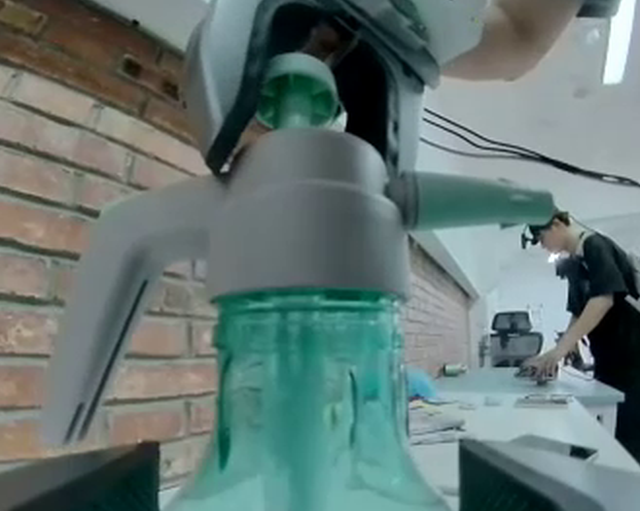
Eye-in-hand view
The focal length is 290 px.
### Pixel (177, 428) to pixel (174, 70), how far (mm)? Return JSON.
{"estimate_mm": 589}

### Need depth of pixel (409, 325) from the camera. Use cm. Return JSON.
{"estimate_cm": 121.0}

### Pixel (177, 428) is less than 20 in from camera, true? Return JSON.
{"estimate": true}

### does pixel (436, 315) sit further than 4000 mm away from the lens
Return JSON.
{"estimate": false}

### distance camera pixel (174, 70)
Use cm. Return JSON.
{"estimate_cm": 46.1}

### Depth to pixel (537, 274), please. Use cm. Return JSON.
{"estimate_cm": 346.6}

